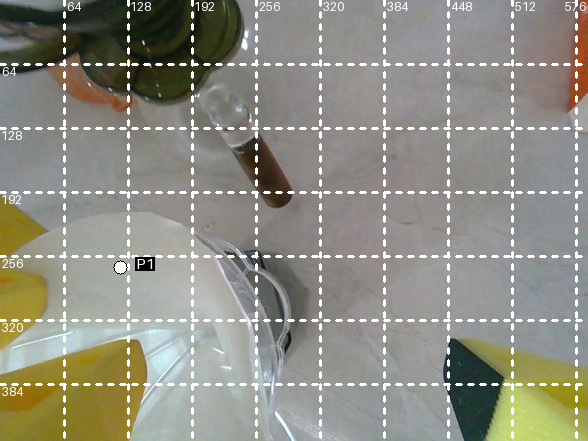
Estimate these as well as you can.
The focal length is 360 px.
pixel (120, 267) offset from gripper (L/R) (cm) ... left 6.4
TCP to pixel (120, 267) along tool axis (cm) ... 4.3
